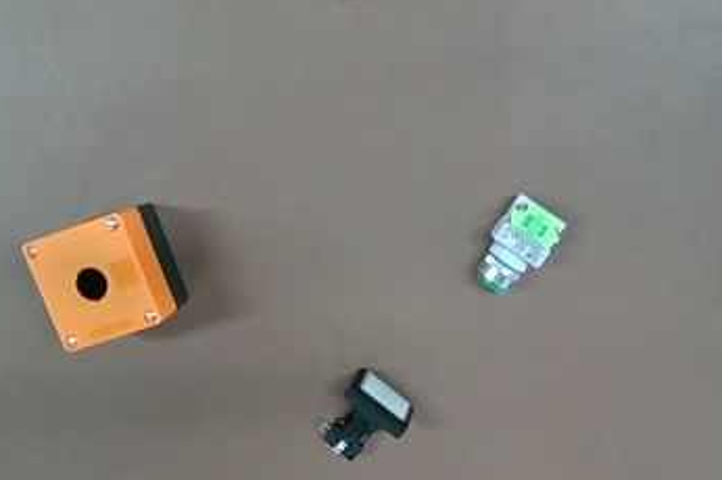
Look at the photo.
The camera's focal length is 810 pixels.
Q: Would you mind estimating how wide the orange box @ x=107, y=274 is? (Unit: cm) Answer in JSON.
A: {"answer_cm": 8.9}
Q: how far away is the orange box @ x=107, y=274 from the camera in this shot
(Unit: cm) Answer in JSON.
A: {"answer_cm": 51.9}
